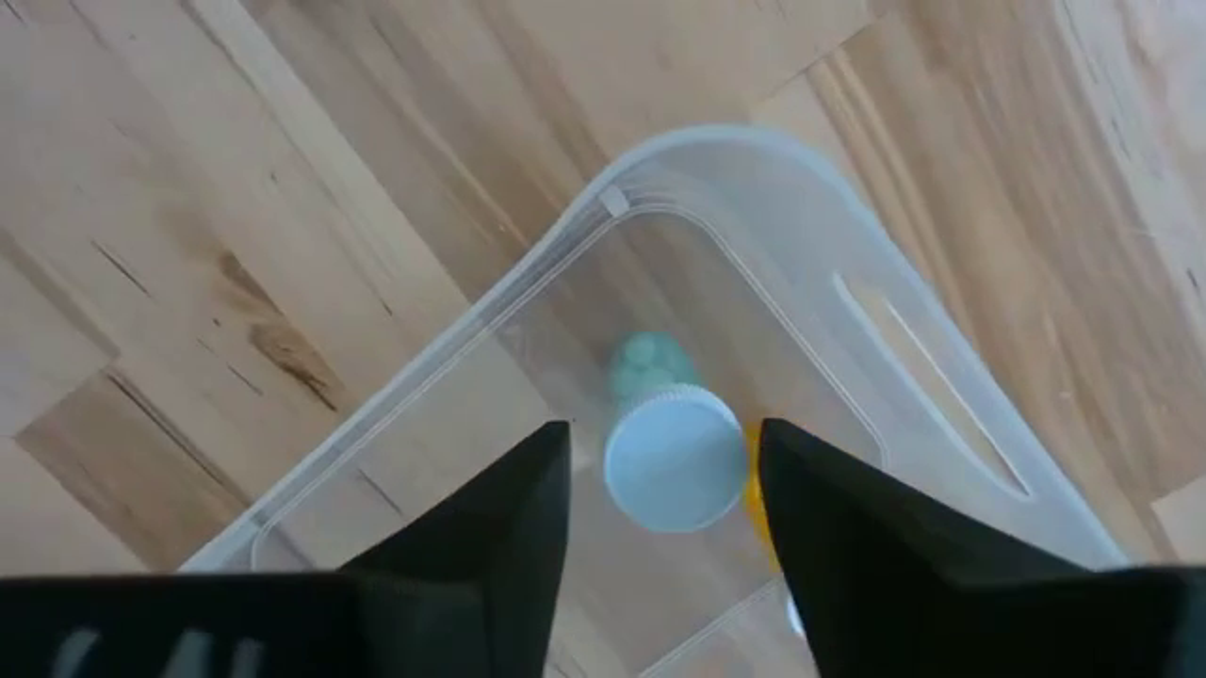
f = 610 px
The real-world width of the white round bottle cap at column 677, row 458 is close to 25 mm.
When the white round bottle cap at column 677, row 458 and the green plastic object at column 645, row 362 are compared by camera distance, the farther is the green plastic object.
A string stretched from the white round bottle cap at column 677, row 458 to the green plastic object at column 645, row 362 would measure 62 mm.
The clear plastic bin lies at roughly 169 mm from the camera.
